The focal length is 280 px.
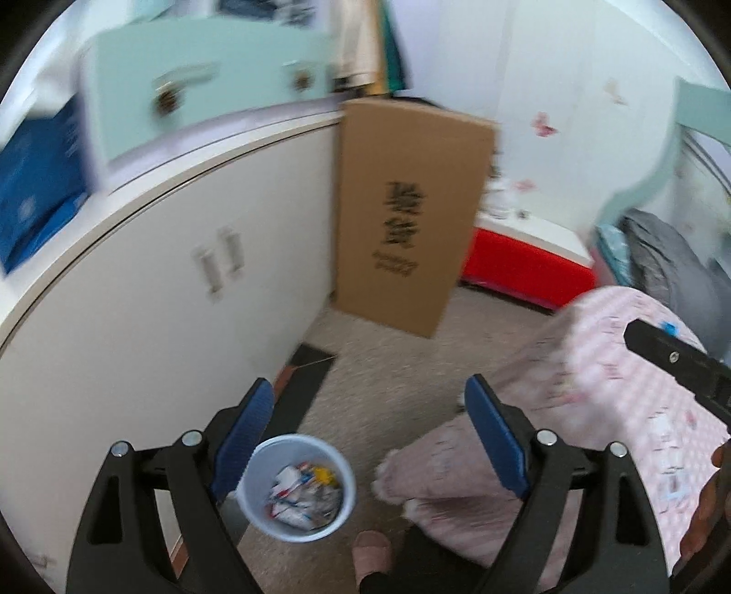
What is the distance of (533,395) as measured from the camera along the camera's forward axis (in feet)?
0.755

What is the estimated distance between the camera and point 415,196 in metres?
0.757

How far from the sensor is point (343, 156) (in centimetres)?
73.4

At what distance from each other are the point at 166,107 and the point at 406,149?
588 millimetres

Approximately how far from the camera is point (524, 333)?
1.171 metres

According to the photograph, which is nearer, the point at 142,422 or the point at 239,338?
the point at 142,422

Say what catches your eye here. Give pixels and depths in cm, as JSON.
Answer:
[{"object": "red storage box", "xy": [525, 265], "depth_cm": 111.9}, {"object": "pale round bin", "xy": [299, 489], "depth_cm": 62.2}, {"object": "tall cardboard box", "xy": [411, 214], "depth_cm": 79.9}, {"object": "dark mat", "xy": [306, 379], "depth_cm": 94.5}, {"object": "white cabinet", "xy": [160, 297], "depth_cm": 35.0}]

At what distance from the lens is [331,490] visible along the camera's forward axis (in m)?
0.622

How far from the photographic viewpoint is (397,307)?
106.6 centimetres

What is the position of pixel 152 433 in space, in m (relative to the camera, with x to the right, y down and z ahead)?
(-0.398, 0.238, 0.366)

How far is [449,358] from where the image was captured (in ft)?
3.457

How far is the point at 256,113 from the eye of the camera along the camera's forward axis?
1.666 ft

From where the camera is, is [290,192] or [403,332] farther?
[403,332]

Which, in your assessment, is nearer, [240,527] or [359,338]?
[240,527]

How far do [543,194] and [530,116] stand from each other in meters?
0.417

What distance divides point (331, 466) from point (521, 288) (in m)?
1.131

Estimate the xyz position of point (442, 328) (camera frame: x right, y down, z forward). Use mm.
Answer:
(317, 97, 1164)

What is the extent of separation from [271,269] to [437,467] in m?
0.563
